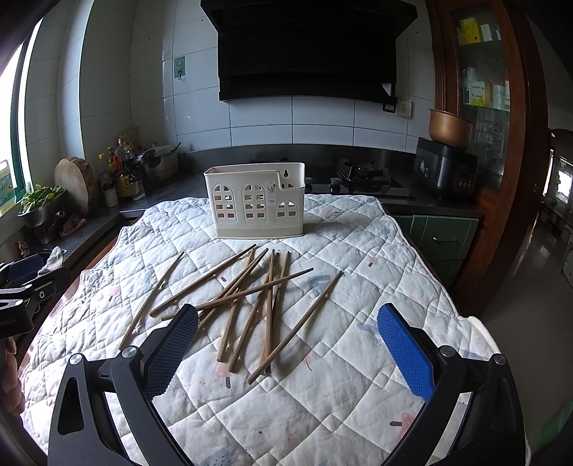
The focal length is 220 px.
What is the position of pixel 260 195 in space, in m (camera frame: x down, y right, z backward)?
(-0.093, -0.048, -0.416)

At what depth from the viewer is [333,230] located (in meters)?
0.48

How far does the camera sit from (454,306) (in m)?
0.28

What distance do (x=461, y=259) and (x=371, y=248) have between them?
775mm

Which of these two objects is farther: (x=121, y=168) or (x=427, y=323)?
(x=121, y=168)

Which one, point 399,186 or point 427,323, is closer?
point 427,323

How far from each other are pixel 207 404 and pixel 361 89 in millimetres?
1256

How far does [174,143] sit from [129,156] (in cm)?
35.5

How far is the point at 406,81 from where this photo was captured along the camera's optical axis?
33.26 inches

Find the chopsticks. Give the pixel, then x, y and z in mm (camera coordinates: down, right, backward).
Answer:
(249, 292), at (69, -52, -309)

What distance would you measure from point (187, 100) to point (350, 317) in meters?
1.28

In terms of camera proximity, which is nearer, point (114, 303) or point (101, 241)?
point (114, 303)

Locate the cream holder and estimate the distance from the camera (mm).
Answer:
(256, 201), 419 mm

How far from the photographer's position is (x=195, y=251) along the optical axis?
1.388 feet

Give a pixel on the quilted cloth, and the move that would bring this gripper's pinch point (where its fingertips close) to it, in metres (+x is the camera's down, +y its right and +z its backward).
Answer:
(358, 251), offset (-0.023, 0.141, -0.287)

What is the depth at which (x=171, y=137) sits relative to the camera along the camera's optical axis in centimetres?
105.8

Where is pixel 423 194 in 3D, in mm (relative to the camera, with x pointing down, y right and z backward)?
(-210, 585, -788)

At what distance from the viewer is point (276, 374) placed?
0.711 feet

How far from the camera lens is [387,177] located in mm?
862

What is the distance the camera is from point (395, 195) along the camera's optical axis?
29.92 inches
